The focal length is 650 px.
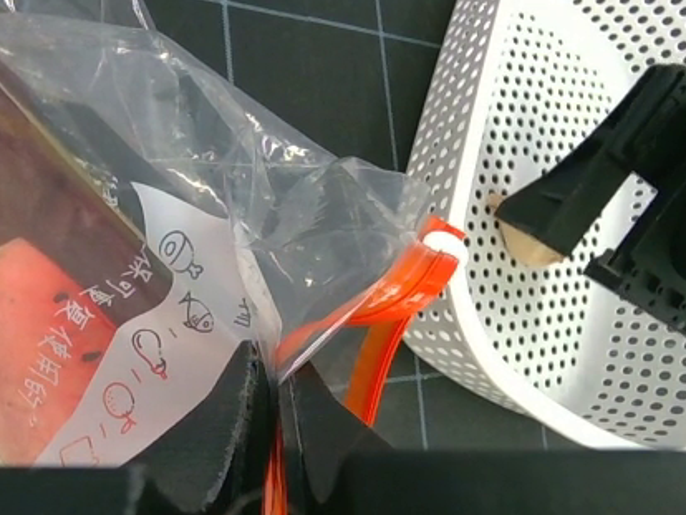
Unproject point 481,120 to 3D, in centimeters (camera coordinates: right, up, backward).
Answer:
(6.6, 6.6, -32.3)

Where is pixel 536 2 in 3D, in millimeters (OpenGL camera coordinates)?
(141, 188, -500)

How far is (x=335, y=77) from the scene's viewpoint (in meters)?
0.391

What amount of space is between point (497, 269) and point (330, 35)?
0.182m

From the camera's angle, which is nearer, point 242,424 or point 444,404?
point 242,424

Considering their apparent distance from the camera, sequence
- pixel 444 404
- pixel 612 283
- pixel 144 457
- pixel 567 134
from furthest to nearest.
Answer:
1. pixel 567 134
2. pixel 444 404
3. pixel 612 283
4. pixel 144 457

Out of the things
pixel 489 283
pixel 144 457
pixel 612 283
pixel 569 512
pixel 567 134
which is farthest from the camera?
pixel 567 134

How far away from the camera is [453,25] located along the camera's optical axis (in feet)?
1.400

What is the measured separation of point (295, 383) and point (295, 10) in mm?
314

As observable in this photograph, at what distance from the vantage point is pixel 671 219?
1.050ft

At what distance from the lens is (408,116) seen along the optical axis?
41.9 cm

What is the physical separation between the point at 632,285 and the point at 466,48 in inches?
6.08

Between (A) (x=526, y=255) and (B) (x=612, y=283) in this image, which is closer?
(B) (x=612, y=283)

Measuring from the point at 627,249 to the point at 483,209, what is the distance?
0.123 meters

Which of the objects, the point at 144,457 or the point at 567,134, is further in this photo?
the point at 567,134

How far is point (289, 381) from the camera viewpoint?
11.9 cm

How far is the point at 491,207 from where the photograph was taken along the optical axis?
0.440 meters

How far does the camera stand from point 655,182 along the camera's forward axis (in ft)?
1.095

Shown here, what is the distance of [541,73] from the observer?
0.492 m

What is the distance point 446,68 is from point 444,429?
21.6 cm

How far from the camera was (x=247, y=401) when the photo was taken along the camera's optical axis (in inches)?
4.22

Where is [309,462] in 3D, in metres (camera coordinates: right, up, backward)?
(-0.004, -0.026, -0.081)

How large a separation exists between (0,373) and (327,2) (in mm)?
296
